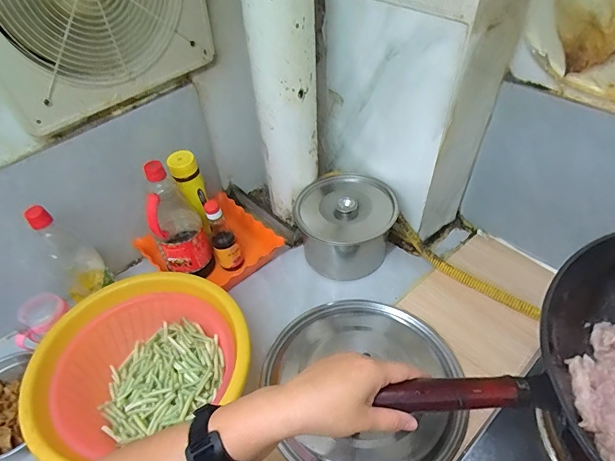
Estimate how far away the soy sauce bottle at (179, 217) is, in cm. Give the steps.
Edges: (148, 160), (202, 277)
Physical size: about 24.4 cm
Size in the image = sqrt((202 - 148)^2 + (277 - 160)^2) = 129 px
Focal length: about 390 px
Depth = focal length * physical size / size in the image = 390 * 24.4 / 129 = 73.8 cm
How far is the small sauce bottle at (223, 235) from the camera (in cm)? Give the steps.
Edges: (211, 199), (233, 270)
Physical size: about 15.0 cm
Size in the image = sqrt((233 - 211)^2 + (270 - 199)^2) = 74 px
Depth = focal length * physical size / size in the image = 390 * 15.0 / 74 = 79.1 cm
